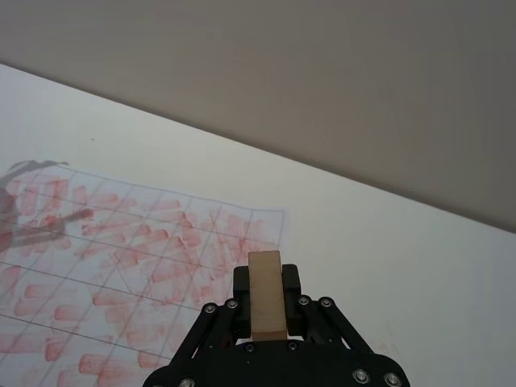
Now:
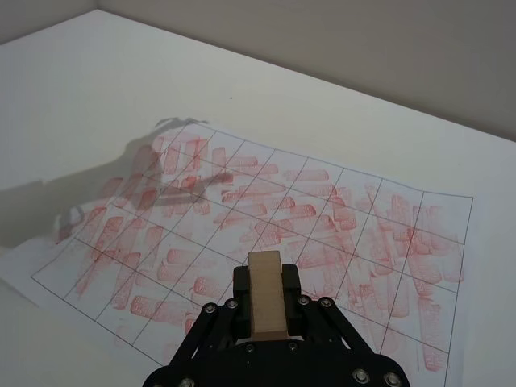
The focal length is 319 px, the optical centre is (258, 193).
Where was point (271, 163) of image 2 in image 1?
[129, 197]
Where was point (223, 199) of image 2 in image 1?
[84, 233]
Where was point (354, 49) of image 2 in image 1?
[199, 99]
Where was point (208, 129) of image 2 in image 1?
[68, 170]
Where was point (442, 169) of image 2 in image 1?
[265, 192]
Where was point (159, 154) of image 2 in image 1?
[14, 197]
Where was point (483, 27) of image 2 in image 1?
[280, 90]
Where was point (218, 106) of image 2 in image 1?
[78, 147]
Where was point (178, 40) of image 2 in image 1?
[35, 83]
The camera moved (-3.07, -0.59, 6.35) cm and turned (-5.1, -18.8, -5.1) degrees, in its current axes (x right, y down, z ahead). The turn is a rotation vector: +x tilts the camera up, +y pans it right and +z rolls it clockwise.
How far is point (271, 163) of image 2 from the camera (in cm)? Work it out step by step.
In image 1: (129, 197)
Lens distortion: small
Corrected for the turn = (129, 197) rotated by (5.1, 18.8, 5.1) degrees = (241, 163)
Parallax in x = 241 − 271 = -30 px
Pixels from centre = 241 − 258 = -17 px
Depth = (focal length × move right − pixels from centre × move ahead) / parallax = (319 × (-3.07) − (-17) × 6.35) / (-30) = (-979.33 − (-107.95)) / (-30) = -871.38 / (-30) = 29.0 cm
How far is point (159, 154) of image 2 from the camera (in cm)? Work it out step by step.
In image 1: (14, 197)
Lens distortion: small
Corrected for the turn = (14, 197) rotated by (5.1, 18.8, 5.1) degrees = (151, 156)
Parallax in x = 151 − 159 = -8 px, too small to triangulate
Depth ≈ 30.7 cm
